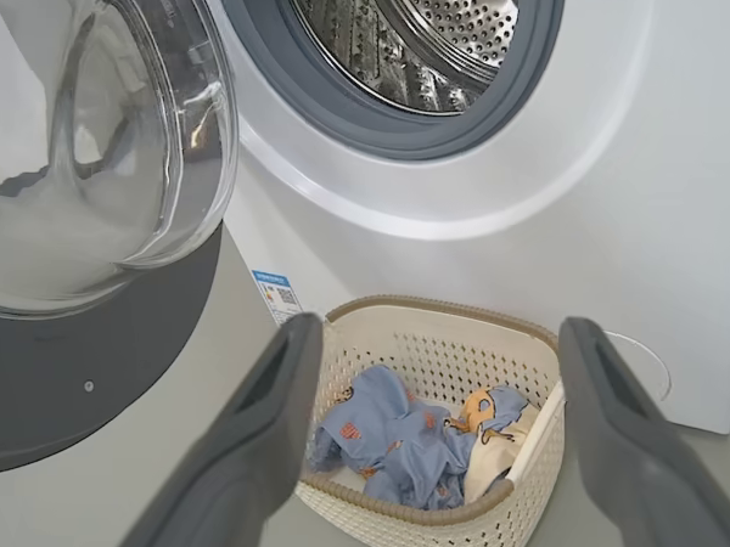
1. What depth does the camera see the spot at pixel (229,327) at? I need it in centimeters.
Somewhere near 91.6 cm.
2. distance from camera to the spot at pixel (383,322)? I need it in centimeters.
Estimated at 65.8 cm.
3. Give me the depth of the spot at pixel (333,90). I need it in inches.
22.5 in from the camera.
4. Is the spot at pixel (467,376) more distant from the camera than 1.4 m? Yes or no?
no
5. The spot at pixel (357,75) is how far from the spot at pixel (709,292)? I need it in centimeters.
The distance is about 37.0 cm.
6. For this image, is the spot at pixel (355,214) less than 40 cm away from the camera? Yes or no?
no
